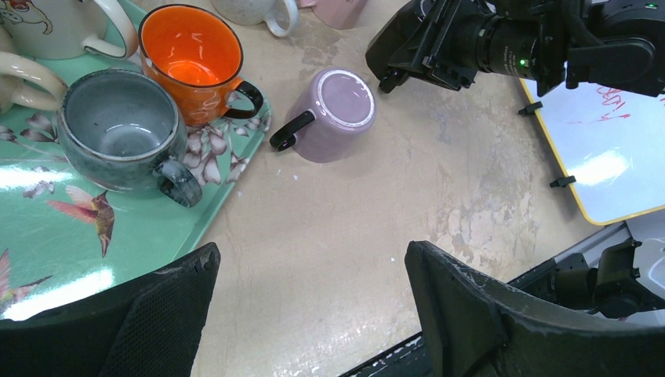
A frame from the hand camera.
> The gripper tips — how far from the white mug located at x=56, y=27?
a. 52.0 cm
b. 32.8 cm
b.
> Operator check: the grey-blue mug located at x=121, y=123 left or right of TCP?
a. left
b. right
a.
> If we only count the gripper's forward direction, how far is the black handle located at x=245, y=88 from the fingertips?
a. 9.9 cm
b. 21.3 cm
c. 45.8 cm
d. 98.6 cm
b.
